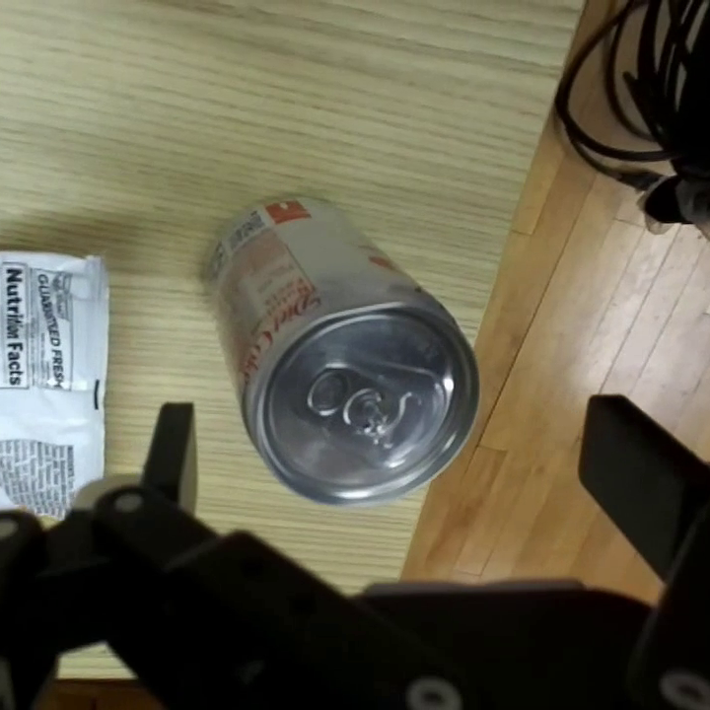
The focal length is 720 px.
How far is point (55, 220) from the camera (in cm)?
24.2
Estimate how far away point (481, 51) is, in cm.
24.1
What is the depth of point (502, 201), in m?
0.264
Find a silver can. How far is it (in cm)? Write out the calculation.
Location: (350, 358)
Opposite edges: (233, 379), (451, 316)
Apparent size = sqrt((451 - 233)^2 + (379 - 316)^2) = 227 px
Real size: about 5.3 cm
Depth = focal length * real size / apparent size = 720 * 5.3 / 227 = 16.8 cm
